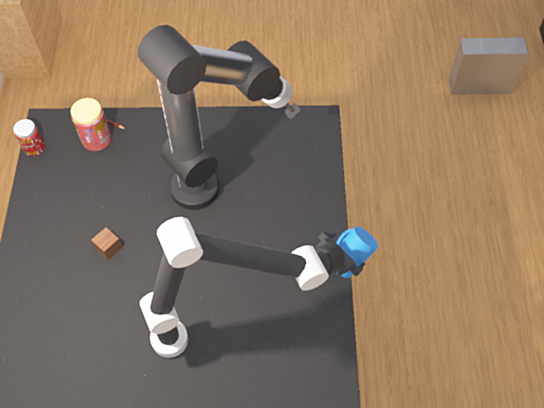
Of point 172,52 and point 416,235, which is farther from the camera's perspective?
point 416,235

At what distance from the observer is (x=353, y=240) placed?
176.9cm

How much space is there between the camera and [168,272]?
1448 millimetres

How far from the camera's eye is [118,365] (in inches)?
68.88

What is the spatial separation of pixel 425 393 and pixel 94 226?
4.627 ft

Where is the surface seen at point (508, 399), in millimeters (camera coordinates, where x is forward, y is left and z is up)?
(2623, -870, -720)

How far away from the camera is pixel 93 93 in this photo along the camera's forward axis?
3389 mm

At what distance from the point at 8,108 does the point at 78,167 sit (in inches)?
59.27

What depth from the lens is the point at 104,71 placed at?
3.459 meters

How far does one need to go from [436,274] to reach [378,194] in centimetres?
43.6

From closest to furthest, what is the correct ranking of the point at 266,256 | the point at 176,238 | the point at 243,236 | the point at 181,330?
1. the point at 176,238
2. the point at 266,256
3. the point at 181,330
4. the point at 243,236

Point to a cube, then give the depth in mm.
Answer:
(106, 243), 1865 mm

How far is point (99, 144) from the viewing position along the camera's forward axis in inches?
80.83

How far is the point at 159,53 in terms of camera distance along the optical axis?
4.954 feet

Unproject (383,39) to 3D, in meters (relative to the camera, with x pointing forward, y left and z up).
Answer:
(3.549, -0.556, 0.818)

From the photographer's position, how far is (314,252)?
5.185 feet

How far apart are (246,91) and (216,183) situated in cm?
33.5

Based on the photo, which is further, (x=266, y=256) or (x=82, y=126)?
(x=82, y=126)
